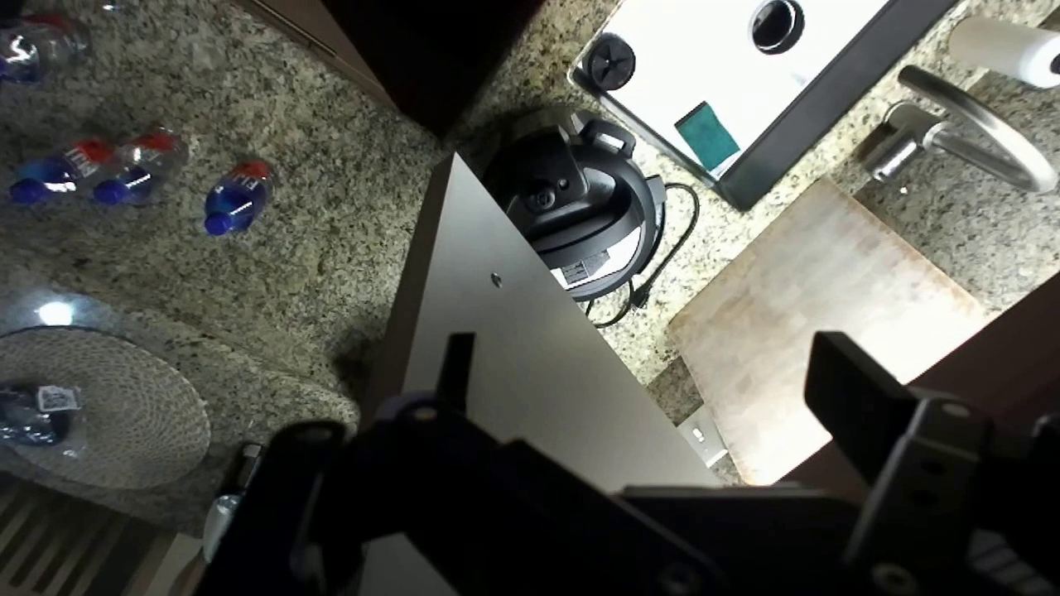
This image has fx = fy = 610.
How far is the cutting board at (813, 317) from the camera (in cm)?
89.2
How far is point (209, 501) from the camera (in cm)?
120.6
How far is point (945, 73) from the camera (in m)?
0.937
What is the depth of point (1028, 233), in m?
0.758
